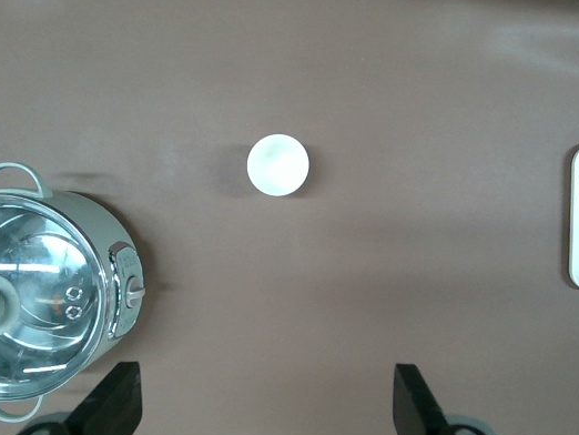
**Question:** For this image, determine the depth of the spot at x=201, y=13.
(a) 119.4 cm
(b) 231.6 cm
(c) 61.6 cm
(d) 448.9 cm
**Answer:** (c)

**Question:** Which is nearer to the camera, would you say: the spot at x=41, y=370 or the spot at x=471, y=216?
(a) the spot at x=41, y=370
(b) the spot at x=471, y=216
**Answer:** (a)

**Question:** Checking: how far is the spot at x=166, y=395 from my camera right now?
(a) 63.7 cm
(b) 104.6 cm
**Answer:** (a)

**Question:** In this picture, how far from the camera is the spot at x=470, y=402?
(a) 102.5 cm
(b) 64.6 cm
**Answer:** (b)

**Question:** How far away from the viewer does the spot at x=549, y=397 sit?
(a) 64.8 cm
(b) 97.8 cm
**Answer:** (a)

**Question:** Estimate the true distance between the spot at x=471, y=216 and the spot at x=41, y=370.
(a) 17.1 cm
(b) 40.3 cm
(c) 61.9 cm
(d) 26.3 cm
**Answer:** (c)

